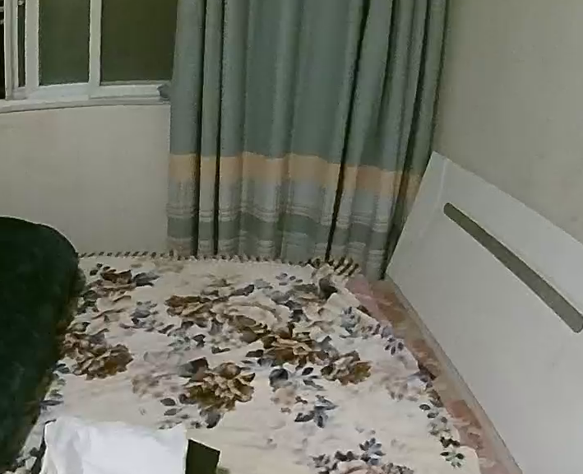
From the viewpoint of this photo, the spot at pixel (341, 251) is 173.2cm away.
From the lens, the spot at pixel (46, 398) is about 91.1cm away.
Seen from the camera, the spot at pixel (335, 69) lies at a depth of 154.9cm.
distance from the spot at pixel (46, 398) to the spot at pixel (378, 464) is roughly 68.3cm
